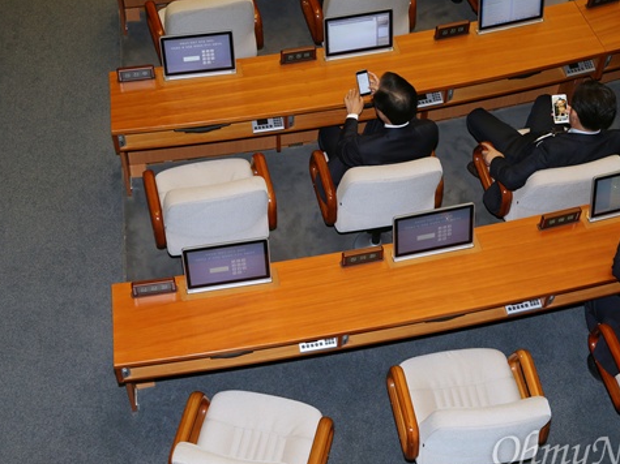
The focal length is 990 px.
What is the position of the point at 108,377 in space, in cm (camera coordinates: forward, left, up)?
(507, 103, -74)

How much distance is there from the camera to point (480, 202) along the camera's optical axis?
5871mm

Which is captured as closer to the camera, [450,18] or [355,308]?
[355,308]

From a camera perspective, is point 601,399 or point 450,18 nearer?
point 601,399

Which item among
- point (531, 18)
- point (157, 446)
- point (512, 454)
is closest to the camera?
point (512, 454)

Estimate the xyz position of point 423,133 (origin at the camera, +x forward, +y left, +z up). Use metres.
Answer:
(5.15, -0.59, 0.51)

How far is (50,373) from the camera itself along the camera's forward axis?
16.7 feet

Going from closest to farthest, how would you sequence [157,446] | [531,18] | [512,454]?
[512,454] → [157,446] → [531,18]

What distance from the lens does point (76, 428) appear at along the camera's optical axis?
4900 mm

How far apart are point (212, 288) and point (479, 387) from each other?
1.33 metres

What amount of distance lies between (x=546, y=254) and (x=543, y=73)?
61.5 inches

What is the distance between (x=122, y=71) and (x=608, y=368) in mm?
2990

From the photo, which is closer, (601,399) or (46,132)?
(601,399)

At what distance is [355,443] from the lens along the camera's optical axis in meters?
4.88

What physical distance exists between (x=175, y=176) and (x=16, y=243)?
39.7 inches

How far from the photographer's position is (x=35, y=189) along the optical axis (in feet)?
19.2

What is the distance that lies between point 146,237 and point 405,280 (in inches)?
66.7

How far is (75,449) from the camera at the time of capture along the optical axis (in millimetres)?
4826

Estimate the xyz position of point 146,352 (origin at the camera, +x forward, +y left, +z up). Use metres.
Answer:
(4.42, 0.73, -0.54)

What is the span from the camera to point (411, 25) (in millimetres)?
6186

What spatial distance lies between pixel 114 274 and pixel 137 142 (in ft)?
2.43

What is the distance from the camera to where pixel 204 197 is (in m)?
4.70

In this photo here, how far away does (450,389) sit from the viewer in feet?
15.0
